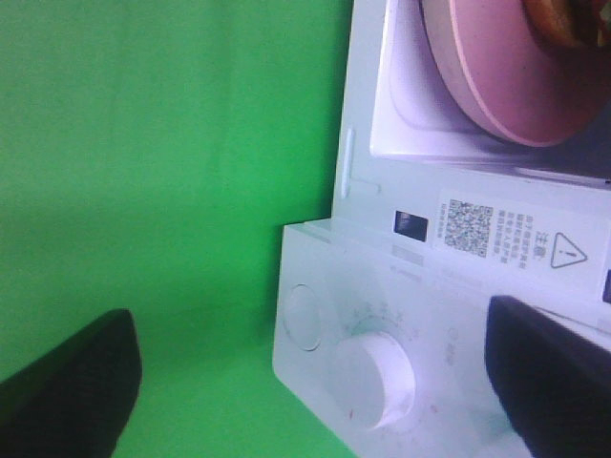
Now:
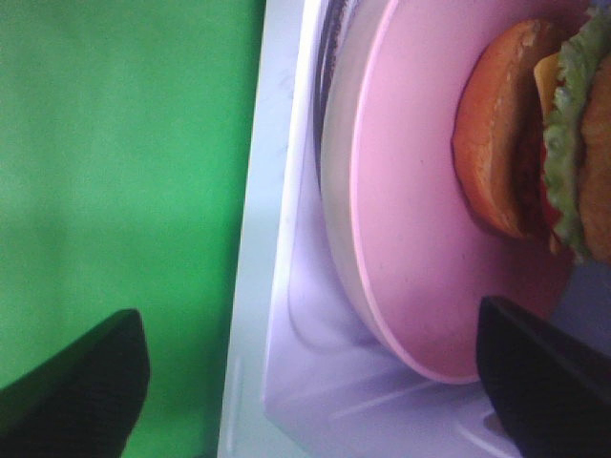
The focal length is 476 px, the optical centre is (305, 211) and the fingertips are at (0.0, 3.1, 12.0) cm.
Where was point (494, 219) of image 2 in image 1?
[551, 24]
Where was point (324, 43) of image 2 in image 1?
out of view
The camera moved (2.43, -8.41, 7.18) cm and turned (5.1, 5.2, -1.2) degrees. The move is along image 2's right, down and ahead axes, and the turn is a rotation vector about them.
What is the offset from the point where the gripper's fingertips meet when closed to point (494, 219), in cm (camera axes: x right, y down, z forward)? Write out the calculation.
In image 1: (551, 24)
Lens distortion: small
Corrected for the turn = (551, 24) rotated by (-5.1, -5.2, 1.2) degrees = (496, 82)
Disparity in y = 82 - 219 = -137 px
Pixels from centre = 82 - 211 = -129 px
Depth = (focal length · move down - pixels from centre · move ahead) / disparity = (476 · (-8.41) - (-129) · 7.18) / (-137) = (-4003.16 - (-926.22)) / (-137) = -3076.94 / (-137) = 22.5 cm
Right of the camera = (x - centre x) · depth / focal length = (494 - 305) · 22.5 / 476 = 8.9 cm
Down from the camera = (y - centre y) · depth / focal length = (219 - 211) · 22.5 / 476 = 0.4 cm
Offset = (right, down, depth) - fingertips = (8.9, 0.4, 22.5) - (0.0, 3.1, 12.0) = (8.9, -2.7, 10.5) cm
Between the fingers? no
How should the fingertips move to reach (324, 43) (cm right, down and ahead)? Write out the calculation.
In image 1: out of view, so can't triangulate
Estimated depth ≈ 17.7 cm
Right of the camera = (x - centre x) · depth / focal length = (324 - 305) · 17.7 / 476 = 0.7 cm
Down from the camera = (y - centre y) · depth / focal length = (43 - 211) · 17.7 / 476 = -6.2 cm
Offset = (right, down, depth) - fingertips = (0.7, -6.2, 17.7) - (0.0, 3.1, 12.0) = (0.7, -9.3, 5.7) cm
Between the fingers? no
